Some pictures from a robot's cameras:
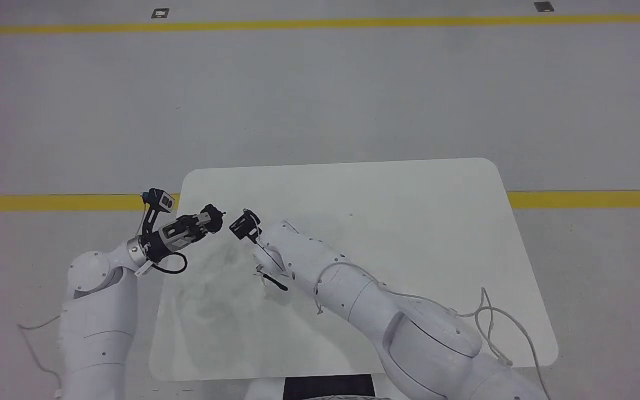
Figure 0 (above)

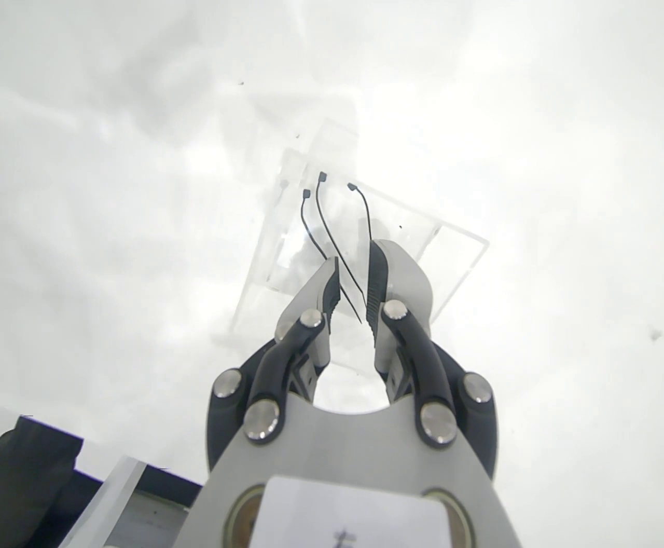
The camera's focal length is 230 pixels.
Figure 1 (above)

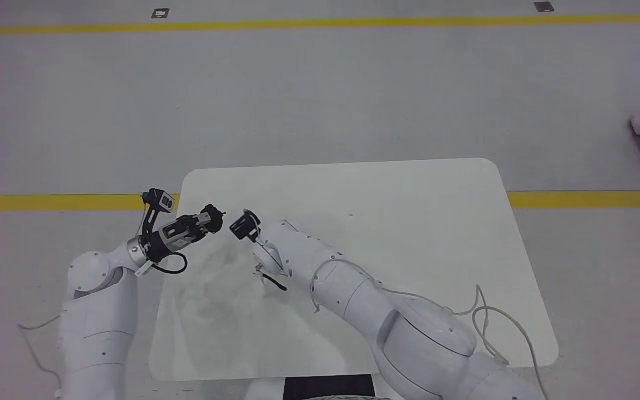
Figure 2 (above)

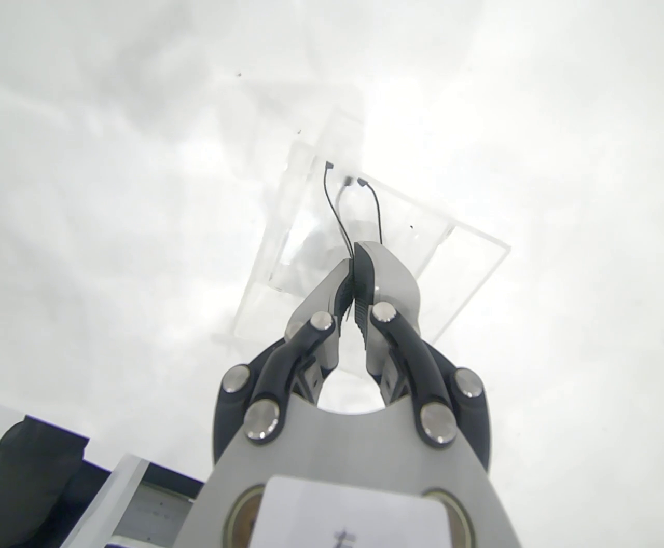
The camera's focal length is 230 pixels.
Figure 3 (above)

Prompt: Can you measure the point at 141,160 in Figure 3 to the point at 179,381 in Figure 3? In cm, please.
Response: 16.0

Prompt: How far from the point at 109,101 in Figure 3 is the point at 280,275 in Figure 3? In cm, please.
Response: 11.3

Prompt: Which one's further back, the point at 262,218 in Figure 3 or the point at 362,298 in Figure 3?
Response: point at 262,218 in Figure 3

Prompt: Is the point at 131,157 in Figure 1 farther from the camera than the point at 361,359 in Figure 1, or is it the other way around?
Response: point at 361,359 in Figure 1

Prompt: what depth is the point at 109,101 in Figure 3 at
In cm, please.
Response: 10.5

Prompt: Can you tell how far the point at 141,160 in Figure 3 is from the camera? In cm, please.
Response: 11.5

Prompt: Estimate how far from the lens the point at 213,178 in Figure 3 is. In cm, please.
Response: 11.9

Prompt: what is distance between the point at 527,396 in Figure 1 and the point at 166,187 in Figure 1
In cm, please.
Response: 30.8

